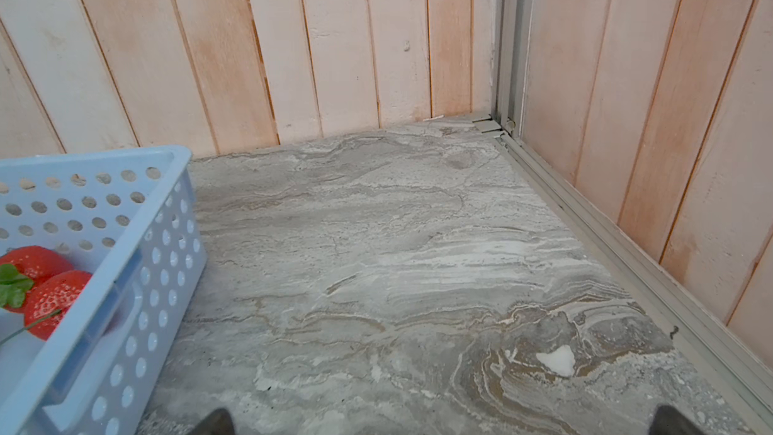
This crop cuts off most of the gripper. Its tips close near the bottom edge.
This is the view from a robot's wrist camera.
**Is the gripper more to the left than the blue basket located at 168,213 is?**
No

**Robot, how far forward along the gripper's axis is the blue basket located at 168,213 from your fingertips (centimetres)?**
14.8 cm

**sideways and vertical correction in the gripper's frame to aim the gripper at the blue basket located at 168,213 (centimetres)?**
Left: 16.1 cm; down: 3.0 cm

